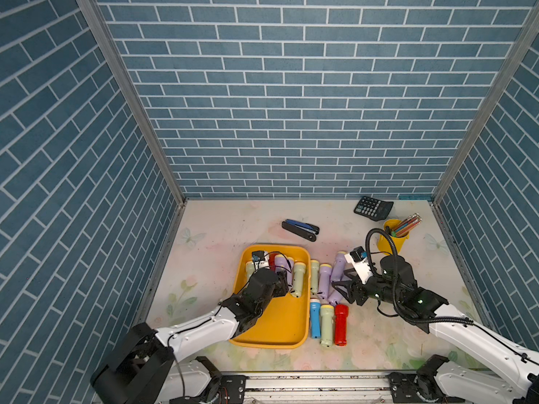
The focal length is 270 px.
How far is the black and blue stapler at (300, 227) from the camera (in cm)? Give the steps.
Real size ≈ 14.9 cm
Edge pixels: (284, 220), (316, 234)
Size in pixels = sqrt((316 - 284)^2 + (234 - 220)^2) = 35 px
Distance = focal length * real size / size in pixels = 270 * 14.9 / 35 = 114.9 cm
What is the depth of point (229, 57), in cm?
83.1
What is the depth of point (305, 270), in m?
0.961
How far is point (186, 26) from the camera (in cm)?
76.4
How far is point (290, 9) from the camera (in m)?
0.732
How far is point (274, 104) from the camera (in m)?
0.942
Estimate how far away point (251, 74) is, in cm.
86.4
